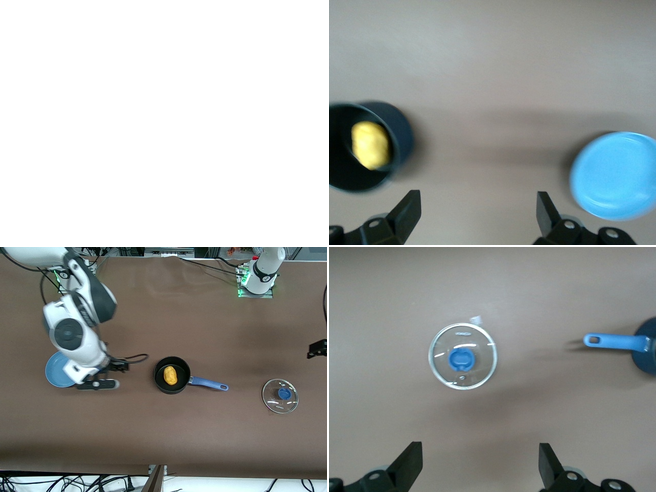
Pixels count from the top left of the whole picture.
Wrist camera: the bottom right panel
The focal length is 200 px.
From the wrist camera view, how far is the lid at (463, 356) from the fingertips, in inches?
approx. 13.0 inches
